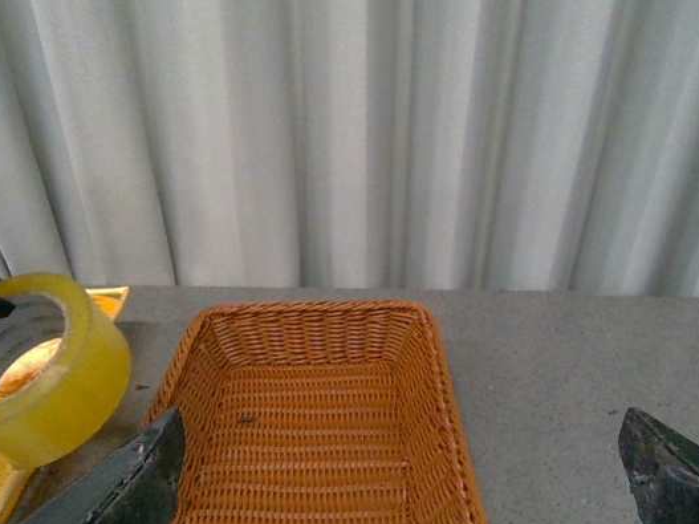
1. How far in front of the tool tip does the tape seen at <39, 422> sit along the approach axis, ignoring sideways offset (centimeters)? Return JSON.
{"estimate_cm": 12.7}
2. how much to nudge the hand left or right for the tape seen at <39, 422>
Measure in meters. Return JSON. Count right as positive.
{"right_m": -0.168}
